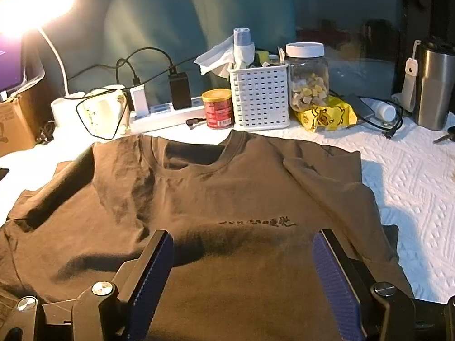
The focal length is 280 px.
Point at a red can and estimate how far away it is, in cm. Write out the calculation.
Position in the image: (218, 109)
Opposite edges: (215, 88), (220, 128)
Apparent size = sqrt((220 - 215)^2 + (128 - 88)^2) = 40 px
Physical size ≈ 7.5 cm
Depth = focal length * physical size / apparent size = 280 * 7.5 / 40 = 52.5 cm
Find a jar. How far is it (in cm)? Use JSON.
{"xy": [308, 78], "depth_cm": 44.1}
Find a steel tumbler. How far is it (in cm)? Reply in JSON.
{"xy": [434, 87], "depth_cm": 39.5}
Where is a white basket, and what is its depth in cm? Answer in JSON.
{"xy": [260, 96], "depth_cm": 45.9}
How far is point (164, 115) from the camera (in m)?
0.529
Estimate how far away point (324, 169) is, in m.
0.348
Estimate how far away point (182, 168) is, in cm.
39.6
